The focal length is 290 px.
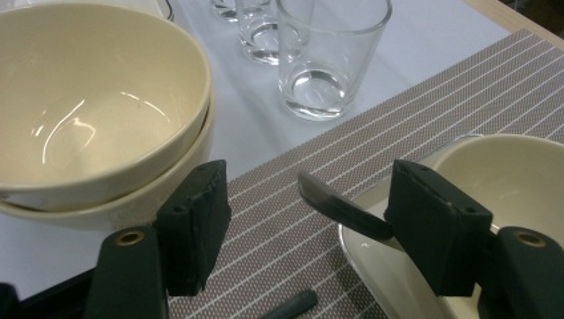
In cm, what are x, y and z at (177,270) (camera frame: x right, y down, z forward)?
(-2.6, 2.7, 7.1)

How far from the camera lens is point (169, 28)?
0.17 m

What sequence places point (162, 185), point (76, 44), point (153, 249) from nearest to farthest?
point (153, 249) < point (162, 185) < point (76, 44)

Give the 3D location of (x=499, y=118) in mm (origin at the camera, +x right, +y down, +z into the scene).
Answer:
(189, -35, 248)

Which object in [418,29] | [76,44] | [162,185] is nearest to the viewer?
[162,185]

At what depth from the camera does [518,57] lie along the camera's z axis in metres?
0.29

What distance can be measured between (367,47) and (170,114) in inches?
5.17

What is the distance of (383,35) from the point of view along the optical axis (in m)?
0.31

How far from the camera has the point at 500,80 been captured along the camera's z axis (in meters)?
0.28

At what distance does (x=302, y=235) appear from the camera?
0.19m

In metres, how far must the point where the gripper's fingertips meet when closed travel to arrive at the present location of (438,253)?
0.05

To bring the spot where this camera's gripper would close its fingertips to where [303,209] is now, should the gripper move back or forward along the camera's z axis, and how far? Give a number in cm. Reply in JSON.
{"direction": "forward", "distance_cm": 8.3}

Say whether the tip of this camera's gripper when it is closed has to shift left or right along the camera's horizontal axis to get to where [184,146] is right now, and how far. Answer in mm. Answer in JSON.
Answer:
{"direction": "left", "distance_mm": 54}

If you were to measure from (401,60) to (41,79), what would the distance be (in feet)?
0.94

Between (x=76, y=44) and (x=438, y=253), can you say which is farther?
(x=76, y=44)

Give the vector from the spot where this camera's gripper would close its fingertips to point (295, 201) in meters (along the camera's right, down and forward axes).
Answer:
(0.001, 0.022, 0.086)

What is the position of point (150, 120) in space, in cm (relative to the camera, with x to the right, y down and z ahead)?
(-8.5, -2.6, 18.7)

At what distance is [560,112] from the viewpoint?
256 millimetres

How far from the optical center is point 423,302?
0.538 feet

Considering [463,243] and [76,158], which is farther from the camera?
[76,158]

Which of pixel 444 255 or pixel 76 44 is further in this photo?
pixel 76 44

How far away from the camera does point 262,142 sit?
22.4 cm

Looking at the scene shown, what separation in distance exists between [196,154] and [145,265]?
92 millimetres

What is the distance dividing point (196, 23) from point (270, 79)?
0.11 m

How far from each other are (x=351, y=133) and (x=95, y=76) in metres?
0.18

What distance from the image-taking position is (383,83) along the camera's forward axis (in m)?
0.27

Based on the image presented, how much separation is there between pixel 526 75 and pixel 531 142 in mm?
187
